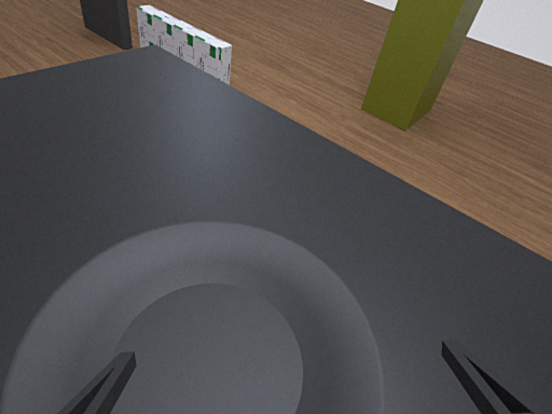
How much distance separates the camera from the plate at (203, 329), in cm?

23.3

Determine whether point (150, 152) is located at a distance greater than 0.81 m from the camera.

No.

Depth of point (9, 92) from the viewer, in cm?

40.2

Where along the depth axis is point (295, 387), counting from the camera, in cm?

21.5

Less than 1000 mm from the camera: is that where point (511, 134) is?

No.

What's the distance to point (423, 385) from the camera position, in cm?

23.2

